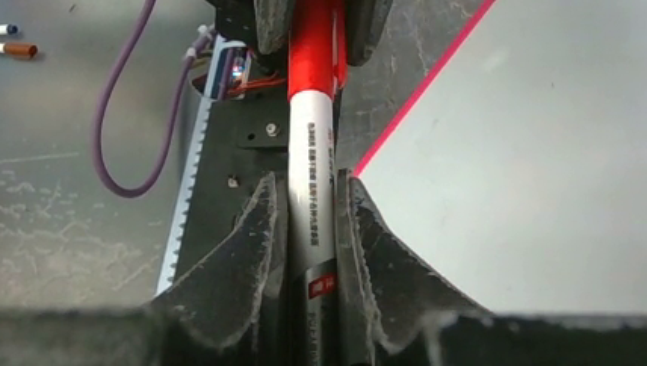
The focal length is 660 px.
So is the surface at (x=575, y=274) further from the camera than 8 inches, would you say?

yes

What's the depth to the surface at (x=519, y=356)?

1.3 inches

What's the distance to the surface at (x=191, y=114) from the camera position?

23.1 inches

Depth comparison between the surface at (x=235, y=277) and the surface at (x=165, y=88): which is farther?

the surface at (x=165, y=88)

Of the surface at (x=543, y=250) and the surface at (x=427, y=115), which has the smaller depth?

the surface at (x=543, y=250)

Estimate the true distance between the surface at (x=165, y=88) and the surface at (x=519, y=356).

23.9 inches

